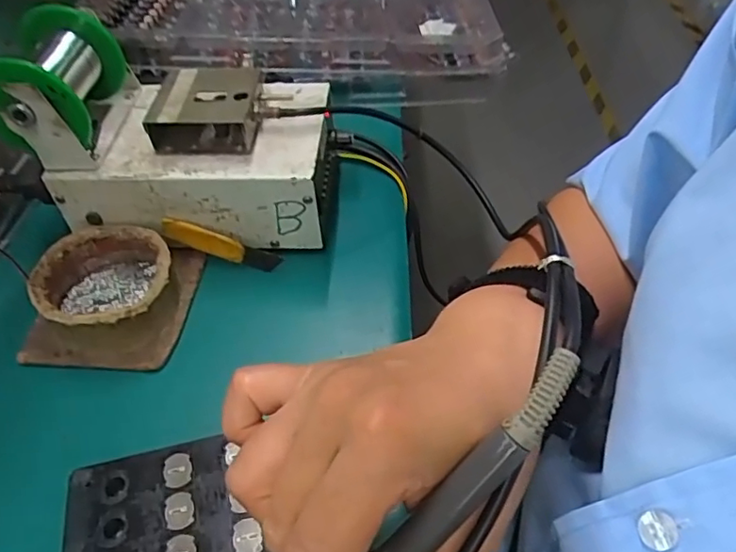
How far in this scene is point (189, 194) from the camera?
38.6 cm

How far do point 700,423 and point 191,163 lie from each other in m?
0.316

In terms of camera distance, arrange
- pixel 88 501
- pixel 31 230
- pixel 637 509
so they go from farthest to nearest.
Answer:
pixel 31 230 → pixel 88 501 → pixel 637 509

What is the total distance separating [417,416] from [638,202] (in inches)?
7.45

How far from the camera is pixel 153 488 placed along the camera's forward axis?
298mm

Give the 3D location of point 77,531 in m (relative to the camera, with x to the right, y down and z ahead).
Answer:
(-0.139, 0.123, 0.286)

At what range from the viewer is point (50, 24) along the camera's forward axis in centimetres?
38.7

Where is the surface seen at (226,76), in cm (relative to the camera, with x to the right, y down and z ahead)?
(-9.2, -13.0, 38.7)

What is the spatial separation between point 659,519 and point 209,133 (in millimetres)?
333

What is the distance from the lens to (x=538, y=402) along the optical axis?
0.186m

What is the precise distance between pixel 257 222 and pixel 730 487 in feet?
1.005

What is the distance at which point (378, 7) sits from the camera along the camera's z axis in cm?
60.4

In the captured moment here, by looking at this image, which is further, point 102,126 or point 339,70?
point 339,70

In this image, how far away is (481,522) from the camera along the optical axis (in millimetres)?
193

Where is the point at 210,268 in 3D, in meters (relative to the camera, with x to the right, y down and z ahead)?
(-0.109, -0.005, 0.411)

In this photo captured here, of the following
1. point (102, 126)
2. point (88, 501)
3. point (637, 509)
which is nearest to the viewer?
point (637, 509)

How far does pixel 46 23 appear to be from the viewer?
384 millimetres

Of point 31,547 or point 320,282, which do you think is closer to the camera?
point 31,547

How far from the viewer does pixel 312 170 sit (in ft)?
1.227

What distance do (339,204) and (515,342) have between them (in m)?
0.252

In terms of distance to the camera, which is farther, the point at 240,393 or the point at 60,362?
the point at 60,362

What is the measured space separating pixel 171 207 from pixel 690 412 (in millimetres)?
325

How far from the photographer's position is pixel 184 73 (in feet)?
1.297
